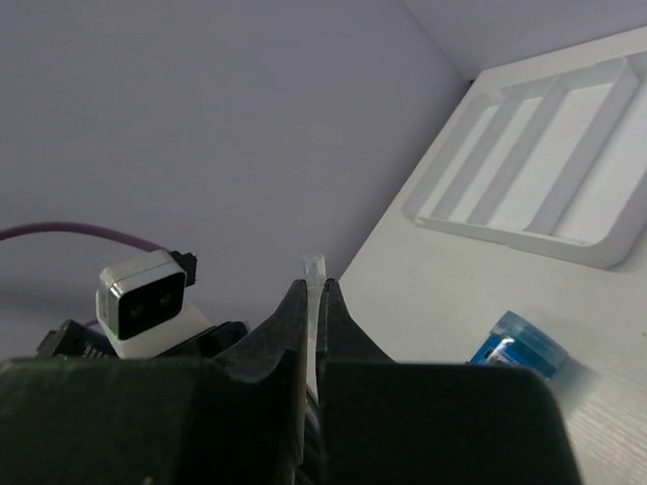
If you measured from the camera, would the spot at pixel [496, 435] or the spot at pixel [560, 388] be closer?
The spot at pixel [496, 435].
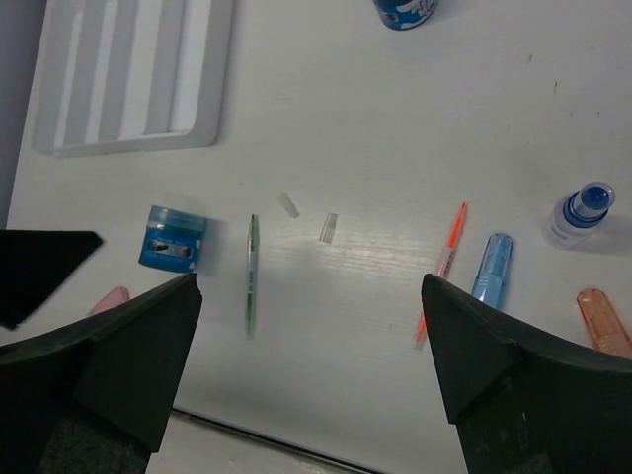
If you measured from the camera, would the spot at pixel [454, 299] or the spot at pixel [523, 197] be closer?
The spot at pixel [454, 299].
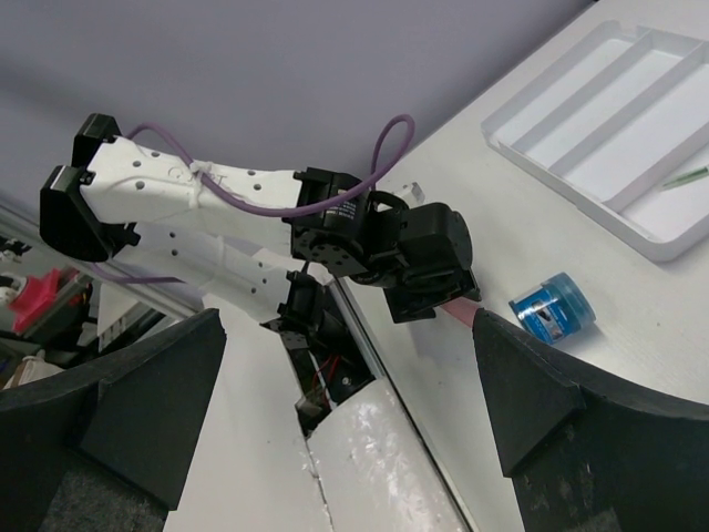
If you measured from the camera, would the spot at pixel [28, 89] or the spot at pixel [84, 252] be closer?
The spot at pixel [84, 252].
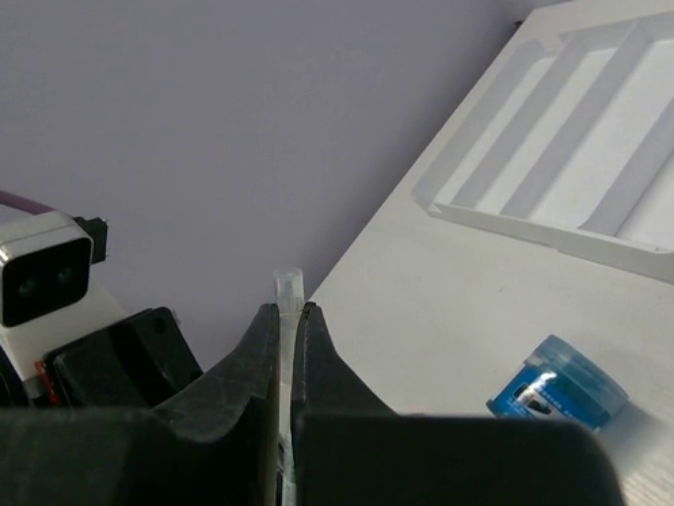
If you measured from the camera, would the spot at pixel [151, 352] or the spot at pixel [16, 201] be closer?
The spot at pixel [151, 352].
